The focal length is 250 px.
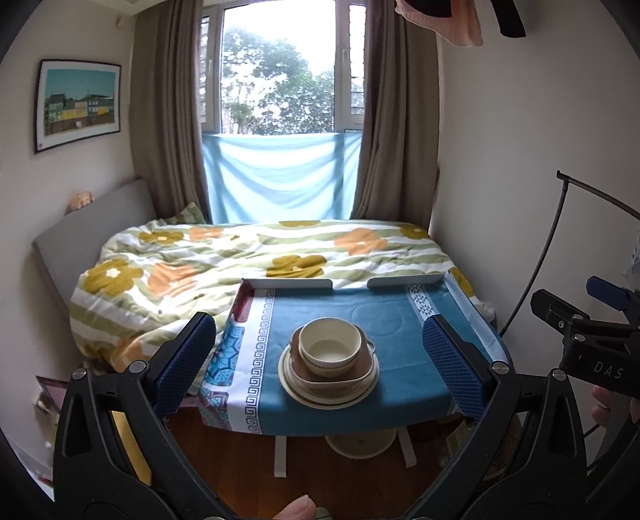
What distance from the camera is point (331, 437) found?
31.08 inches

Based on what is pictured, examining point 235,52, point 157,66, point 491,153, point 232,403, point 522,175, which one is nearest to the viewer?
point 232,403

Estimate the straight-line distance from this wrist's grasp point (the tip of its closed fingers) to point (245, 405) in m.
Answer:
0.39

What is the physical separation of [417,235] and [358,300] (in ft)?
3.03

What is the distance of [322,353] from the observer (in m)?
0.45

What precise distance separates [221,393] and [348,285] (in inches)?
28.30

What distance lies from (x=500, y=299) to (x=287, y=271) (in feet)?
3.34

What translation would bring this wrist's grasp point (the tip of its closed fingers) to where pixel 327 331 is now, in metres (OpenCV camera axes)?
(0.013, 0.137, 0.340)

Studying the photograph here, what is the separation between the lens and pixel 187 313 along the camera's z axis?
2.707 feet

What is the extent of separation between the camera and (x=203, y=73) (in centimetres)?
133.2

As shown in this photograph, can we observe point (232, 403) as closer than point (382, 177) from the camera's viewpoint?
Yes

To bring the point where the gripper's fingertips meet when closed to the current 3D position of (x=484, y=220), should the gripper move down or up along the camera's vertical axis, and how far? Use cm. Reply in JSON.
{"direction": "up", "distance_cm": 16.0}

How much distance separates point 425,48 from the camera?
1157 millimetres

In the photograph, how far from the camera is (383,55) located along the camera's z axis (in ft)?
3.98

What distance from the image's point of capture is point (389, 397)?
0.40 m

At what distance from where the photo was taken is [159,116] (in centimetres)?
131.3

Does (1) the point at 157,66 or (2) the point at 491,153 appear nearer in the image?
(2) the point at 491,153

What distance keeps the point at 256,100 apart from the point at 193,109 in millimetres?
461

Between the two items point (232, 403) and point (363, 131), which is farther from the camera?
point (363, 131)

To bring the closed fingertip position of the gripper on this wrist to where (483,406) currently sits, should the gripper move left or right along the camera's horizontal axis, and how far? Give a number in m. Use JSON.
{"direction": "right", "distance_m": 0.059}

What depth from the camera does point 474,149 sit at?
1.06 m

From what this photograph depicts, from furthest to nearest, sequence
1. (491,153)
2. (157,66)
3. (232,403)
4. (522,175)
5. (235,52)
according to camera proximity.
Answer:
(235,52) → (157,66) → (491,153) → (522,175) → (232,403)

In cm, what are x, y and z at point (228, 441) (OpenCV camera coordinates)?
(-41.7, 88.3, 78.8)

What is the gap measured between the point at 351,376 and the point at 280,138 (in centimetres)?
163.1

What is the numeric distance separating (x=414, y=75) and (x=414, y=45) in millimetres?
243

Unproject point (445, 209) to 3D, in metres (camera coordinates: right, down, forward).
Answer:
(0.806, -0.232, 1.450)

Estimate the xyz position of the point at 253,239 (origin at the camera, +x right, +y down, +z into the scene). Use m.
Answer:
(-0.379, -0.037, 1.356)
